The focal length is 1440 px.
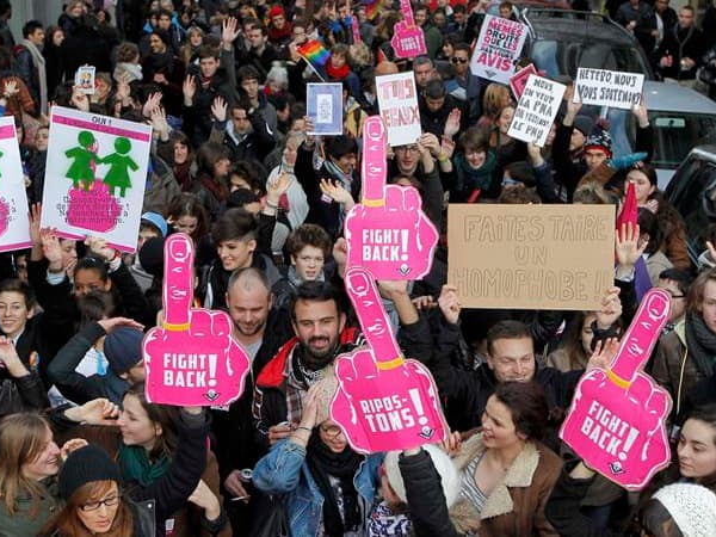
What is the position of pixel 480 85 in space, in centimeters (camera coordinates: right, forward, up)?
(129, 1513, 193)

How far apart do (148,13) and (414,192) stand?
54.9 feet

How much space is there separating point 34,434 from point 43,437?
4 cm

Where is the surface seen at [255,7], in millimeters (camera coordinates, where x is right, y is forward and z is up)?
(-1653, 23292, 4225)

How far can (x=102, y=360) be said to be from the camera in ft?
21.4

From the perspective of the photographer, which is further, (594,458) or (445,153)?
(445,153)

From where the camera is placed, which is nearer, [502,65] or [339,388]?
[339,388]

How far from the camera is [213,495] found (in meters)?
5.32

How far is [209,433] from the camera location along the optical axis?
5721 millimetres

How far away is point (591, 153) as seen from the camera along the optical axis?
10005mm

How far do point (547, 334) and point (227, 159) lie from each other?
396cm

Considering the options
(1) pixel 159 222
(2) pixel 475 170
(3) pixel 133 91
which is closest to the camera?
(1) pixel 159 222

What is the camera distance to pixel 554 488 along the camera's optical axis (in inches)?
187

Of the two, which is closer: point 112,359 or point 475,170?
point 112,359

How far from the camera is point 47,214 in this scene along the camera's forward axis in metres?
7.92

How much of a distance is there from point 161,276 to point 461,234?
193 cm

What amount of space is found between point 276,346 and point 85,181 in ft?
7.25

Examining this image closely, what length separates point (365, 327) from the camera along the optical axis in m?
4.61

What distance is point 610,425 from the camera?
185 inches

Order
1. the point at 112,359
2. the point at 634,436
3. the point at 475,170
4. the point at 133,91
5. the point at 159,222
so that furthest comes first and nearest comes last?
the point at 133,91 → the point at 475,170 → the point at 159,222 → the point at 112,359 → the point at 634,436

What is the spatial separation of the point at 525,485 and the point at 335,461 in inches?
29.7

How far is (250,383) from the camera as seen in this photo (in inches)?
244

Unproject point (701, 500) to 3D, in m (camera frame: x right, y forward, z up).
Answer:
(1.04, 4.37, -0.71)
